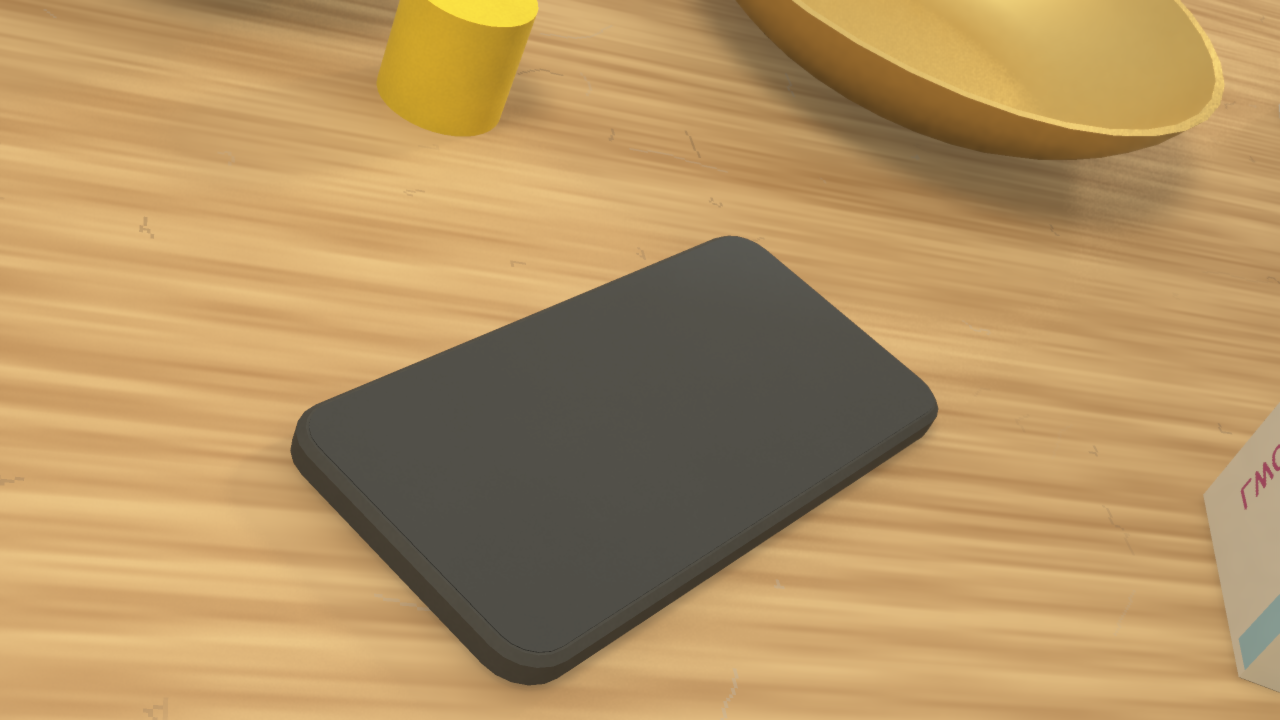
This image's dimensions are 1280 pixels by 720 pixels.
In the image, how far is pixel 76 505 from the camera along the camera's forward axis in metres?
0.275

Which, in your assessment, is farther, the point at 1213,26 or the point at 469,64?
the point at 1213,26

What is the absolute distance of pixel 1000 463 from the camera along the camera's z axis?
37.5 cm

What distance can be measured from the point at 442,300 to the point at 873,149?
167 millimetres

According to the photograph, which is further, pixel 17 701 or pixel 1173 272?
pixel 1173 272

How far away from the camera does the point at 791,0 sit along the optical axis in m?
0.429

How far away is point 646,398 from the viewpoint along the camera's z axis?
33.5cm

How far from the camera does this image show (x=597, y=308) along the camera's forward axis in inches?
13.83

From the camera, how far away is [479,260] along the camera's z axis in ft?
1.192

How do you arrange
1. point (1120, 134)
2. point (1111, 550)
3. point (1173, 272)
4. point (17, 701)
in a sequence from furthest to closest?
point (1173, 272), point (1120, 134), point (1111, 550), point (17, 701)

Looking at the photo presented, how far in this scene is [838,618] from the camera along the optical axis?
1.046 feet

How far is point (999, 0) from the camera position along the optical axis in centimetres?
55.4

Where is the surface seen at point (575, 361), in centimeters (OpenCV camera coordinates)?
(-1.3, 0.0, 33.6)

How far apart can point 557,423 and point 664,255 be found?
0.271ft

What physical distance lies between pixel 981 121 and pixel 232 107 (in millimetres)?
194

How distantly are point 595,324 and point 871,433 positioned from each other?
65 millimetres

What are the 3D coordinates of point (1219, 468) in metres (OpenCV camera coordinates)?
(0.145, 0.027, 0.405)
